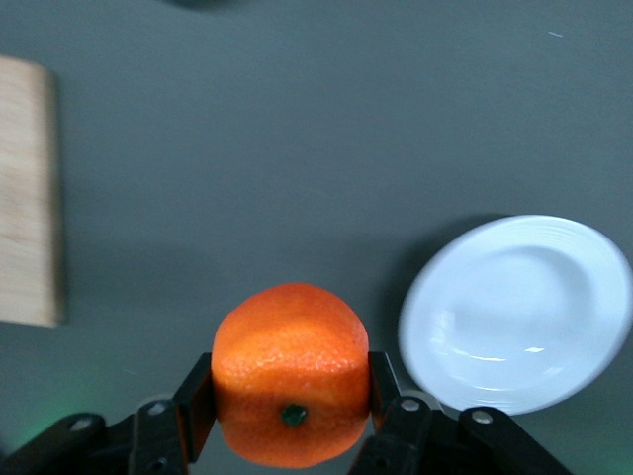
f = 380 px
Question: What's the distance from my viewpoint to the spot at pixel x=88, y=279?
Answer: About 37.3 cm.

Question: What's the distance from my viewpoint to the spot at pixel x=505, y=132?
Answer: About 34.3 cm.

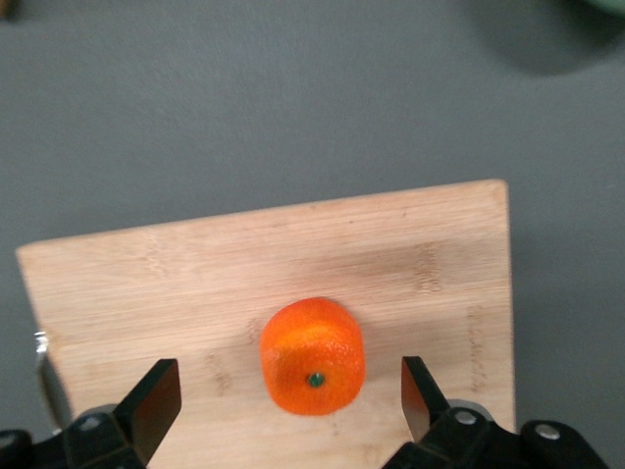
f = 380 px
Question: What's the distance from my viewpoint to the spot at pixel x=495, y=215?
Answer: About 25.3 cm.

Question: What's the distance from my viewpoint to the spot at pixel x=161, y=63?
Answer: About 24.8 cm.

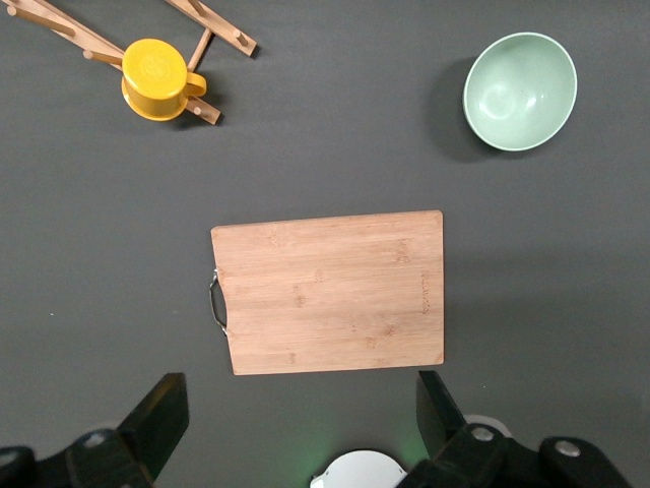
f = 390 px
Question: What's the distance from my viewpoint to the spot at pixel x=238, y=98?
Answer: About 53.6 cm.

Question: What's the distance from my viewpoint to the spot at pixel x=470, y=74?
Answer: About 48.1 cm.

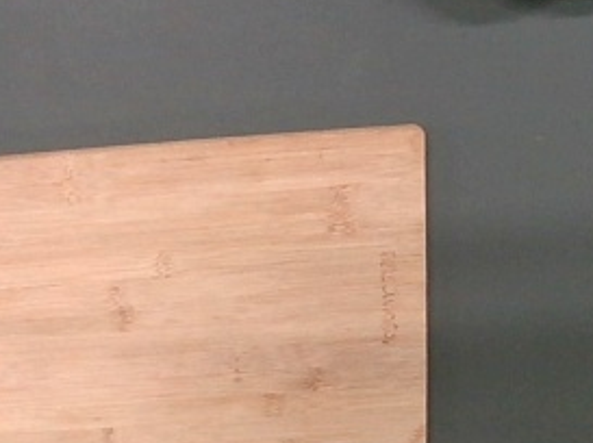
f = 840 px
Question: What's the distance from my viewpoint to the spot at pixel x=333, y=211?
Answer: About 58.4 cm.

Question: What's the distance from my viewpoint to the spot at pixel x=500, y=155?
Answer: About 59.8 cm.

